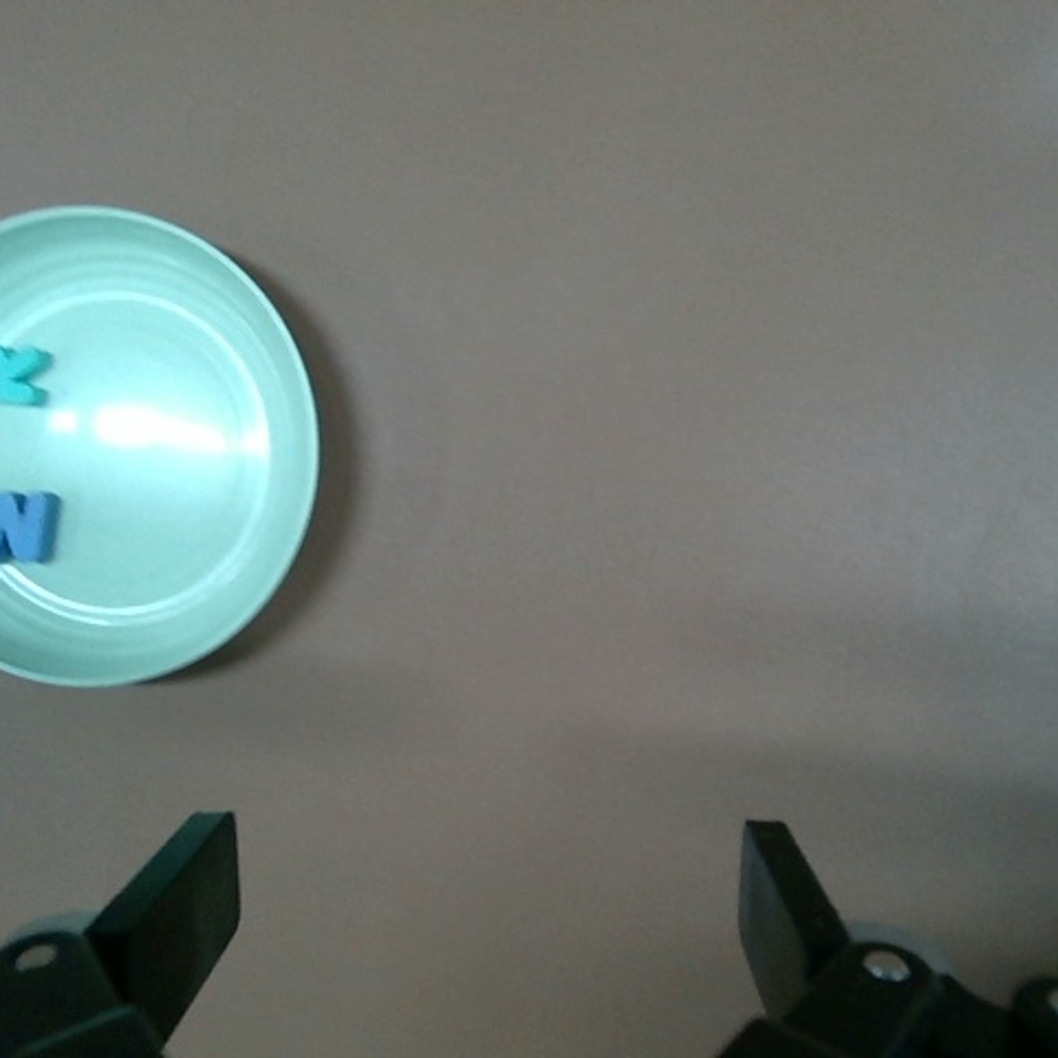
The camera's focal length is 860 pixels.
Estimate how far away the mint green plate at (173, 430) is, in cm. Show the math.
Real size ~ 19.9 cm
Edges: (85, 208), (85, 684)
Size in pixels = 684 - 208 = 476 px
Distance from the camera = focal length * real size / size in pixels = 860 * 19.9 / 476 = 36.0 cm
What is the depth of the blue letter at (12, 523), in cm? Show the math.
Real size ~ 2.8 cm
Edges: (12, 492), (12, 556)
Size in pixels = 556 - 492 = 64 px
Distance from the camera = focal length * real size / size in pixels = 860 * 2.8 / 64 = 37.6 cm
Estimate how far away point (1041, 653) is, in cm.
37.0
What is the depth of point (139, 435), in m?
0.374
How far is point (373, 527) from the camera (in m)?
0.377
